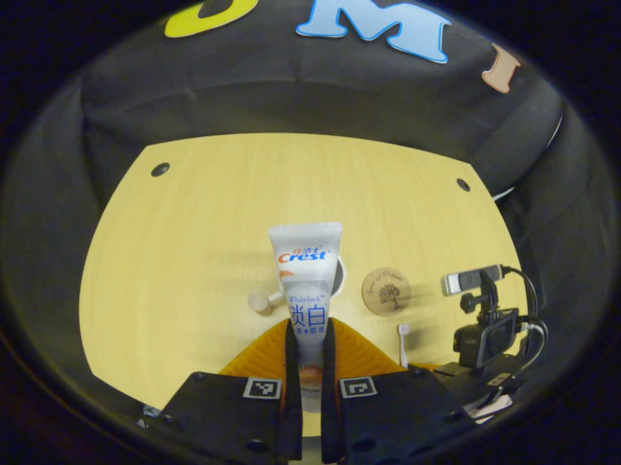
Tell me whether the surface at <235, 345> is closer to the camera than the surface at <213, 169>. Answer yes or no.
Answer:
yes
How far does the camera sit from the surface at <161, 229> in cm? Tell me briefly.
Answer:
37.8 cm, roughly.
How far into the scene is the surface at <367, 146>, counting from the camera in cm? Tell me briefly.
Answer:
The camera is 59.8 cm from the surface at <367, 146>.
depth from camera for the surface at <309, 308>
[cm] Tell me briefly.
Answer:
It's about 11.1 cm away.
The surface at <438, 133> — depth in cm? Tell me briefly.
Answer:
Approximately 53.8 cm.
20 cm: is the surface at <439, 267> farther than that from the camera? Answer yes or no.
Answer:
yes
